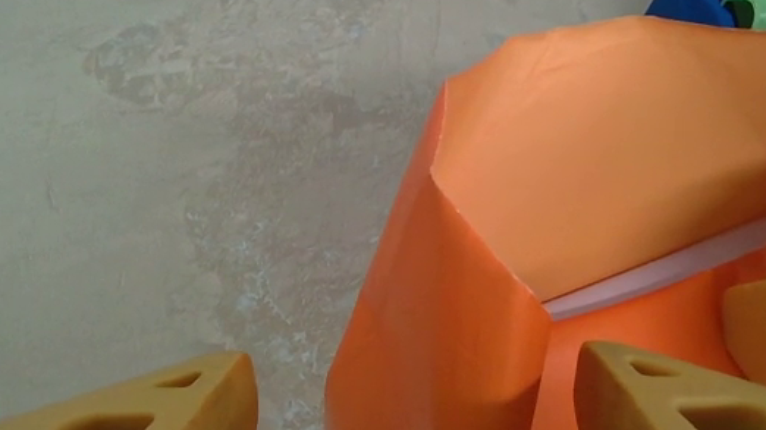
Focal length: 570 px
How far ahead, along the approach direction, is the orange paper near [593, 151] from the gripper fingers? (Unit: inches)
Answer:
about 2.0 inches
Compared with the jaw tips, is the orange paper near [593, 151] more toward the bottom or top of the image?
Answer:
top
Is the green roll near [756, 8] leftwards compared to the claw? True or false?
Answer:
false
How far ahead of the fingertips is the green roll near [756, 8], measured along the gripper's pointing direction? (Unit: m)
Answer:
about 0.305 metres
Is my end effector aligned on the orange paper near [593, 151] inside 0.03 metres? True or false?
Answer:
false
